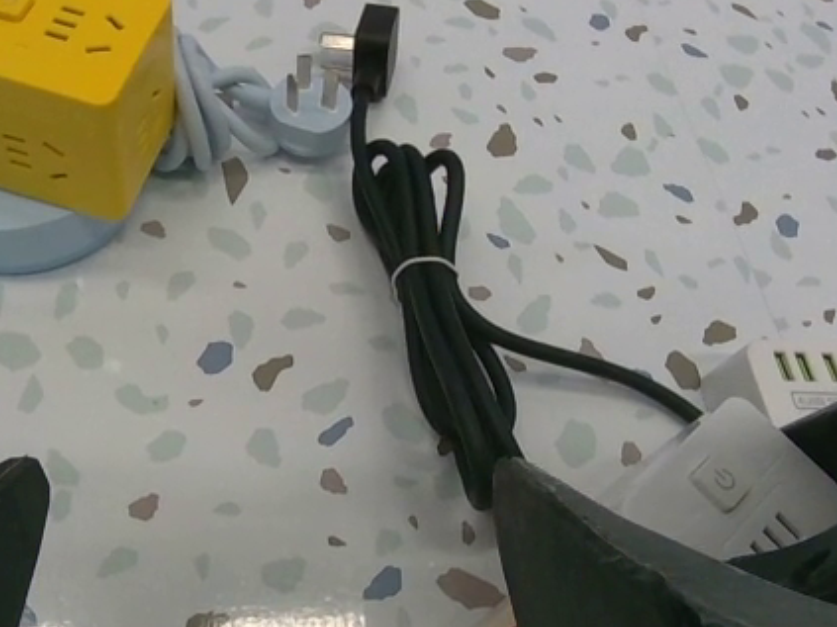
If the robot must push one through a tight opening, which is the riskier choice, the white plug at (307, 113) or the yellow cube socket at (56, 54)?

the yellow cube socket

Suppose you set the yellow cube socket and the white plug one over the other. Which one could be fully concealed beneath the other, the yellow cube socket or the white plug?

the white plug

After turning the image 90 degrees counterclockwise, is the white plug below or above the yellow cube socket?

above

Does dragging the yellow cube socket leftward take it away from the middle of the image?

yes

